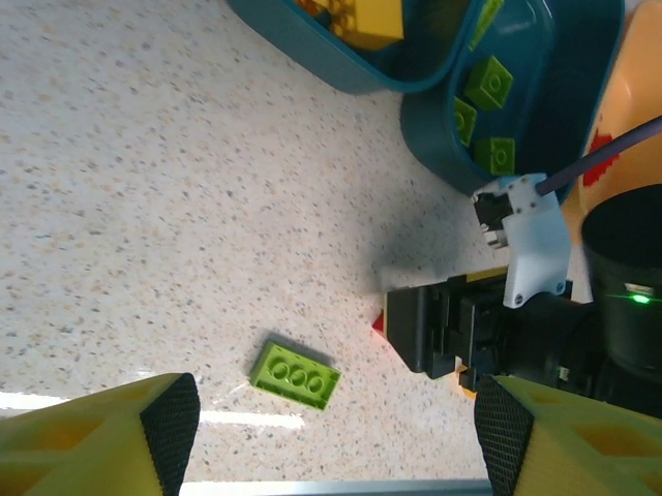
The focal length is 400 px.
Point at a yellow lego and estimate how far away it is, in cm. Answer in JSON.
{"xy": [368, 25], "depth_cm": 26.5}
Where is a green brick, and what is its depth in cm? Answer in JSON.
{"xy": [283, 372], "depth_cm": 28.4}
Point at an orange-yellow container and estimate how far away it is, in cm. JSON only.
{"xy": [633, 93], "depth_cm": 48.4}
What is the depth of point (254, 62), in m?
0.26
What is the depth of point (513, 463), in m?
0.08
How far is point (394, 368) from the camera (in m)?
0.35
